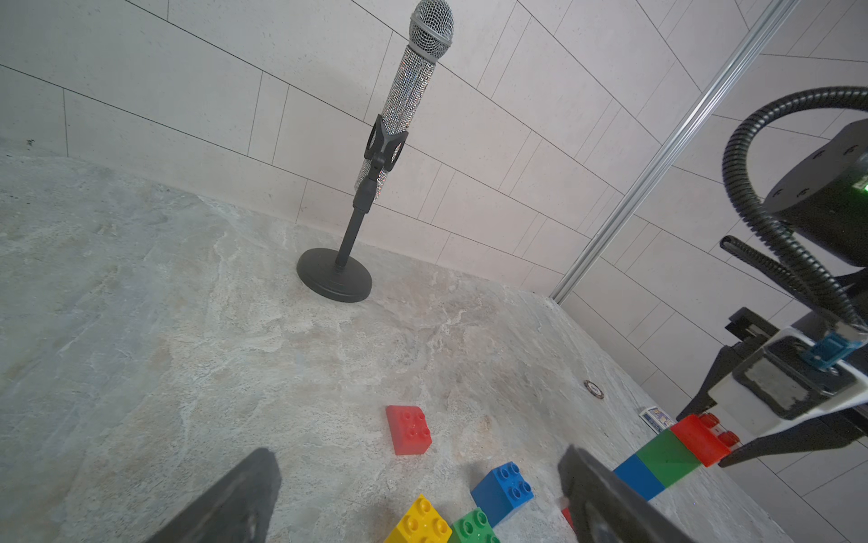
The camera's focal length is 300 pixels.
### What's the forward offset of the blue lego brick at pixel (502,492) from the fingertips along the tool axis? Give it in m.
About 0.091m

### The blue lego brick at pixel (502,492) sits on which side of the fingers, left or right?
Right

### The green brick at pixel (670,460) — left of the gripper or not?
Nope

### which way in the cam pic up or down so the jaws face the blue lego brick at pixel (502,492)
Down

